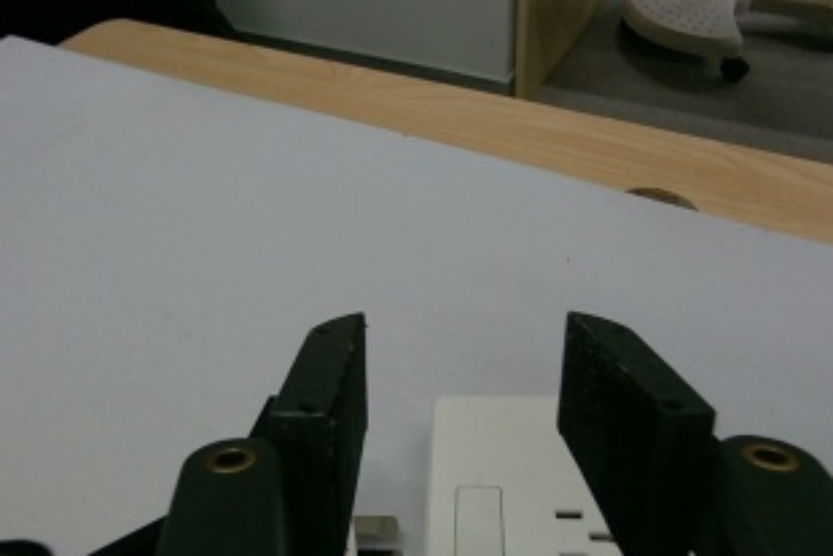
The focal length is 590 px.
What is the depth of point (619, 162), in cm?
35.6
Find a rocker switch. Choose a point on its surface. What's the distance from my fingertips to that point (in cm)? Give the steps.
Where the fingertips would meet: pixel (461, 356), depth ≈ 11.2 cm
Rocker switch: pixel (479, 533), depth ≈ 17.0 cm
Ahead = object depth − fingertip depth = 17.0 − 11.2 = 5.8 cm
Right of the fingertips ≈ 1.0 cm
Down from the fingertips ≈ 5.5 cm
Total distance = √(ahead² + right² + down²) = √(5.8² + 1.0² + 5.5²) = 8.1 cm
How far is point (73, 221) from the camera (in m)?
0.327
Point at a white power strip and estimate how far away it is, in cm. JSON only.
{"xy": [519, 535], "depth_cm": 17.0}
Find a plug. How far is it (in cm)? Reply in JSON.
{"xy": [374, 549], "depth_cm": 17.9}
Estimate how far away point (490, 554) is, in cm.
16.6
